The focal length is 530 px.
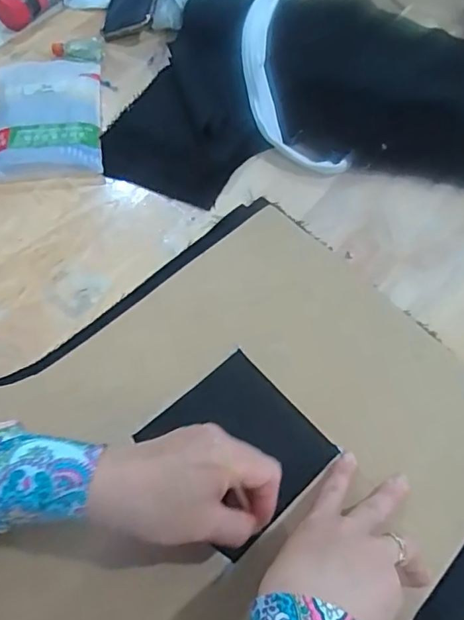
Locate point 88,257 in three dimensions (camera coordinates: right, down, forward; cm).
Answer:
(-13.6, -5.0, 50.4)

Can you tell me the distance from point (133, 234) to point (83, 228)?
5.1cm

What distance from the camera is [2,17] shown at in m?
0.656

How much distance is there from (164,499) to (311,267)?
0.834 feet

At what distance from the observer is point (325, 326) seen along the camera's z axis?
46.2 centimetres

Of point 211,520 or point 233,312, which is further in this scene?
point 233,312

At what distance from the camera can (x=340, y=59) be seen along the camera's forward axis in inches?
21.12

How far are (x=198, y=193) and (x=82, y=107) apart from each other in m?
0.164

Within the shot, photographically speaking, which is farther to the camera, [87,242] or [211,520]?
[87,242]

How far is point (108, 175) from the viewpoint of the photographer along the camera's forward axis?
547mm

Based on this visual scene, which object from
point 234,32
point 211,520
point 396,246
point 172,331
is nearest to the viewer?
point 211,520

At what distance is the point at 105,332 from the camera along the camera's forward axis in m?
0.455

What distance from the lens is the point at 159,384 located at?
43.4 cm

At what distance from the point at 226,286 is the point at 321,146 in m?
0.198

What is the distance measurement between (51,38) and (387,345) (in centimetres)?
55.3

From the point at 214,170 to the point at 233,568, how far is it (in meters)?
0.366

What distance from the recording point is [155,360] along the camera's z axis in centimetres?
44.4

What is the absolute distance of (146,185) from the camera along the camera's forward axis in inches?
21.28

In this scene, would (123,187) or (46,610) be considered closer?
(46,610)

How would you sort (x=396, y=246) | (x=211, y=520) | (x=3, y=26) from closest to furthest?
(x=211, y=520)
(x=396, y=246)
(x=3, y=26)

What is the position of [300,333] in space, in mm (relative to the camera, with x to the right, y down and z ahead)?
(59, 20, 458)

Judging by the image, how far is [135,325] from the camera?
1.500 ft

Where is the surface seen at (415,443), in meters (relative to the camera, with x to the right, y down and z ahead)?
(0.142, 0.103, 0.409)
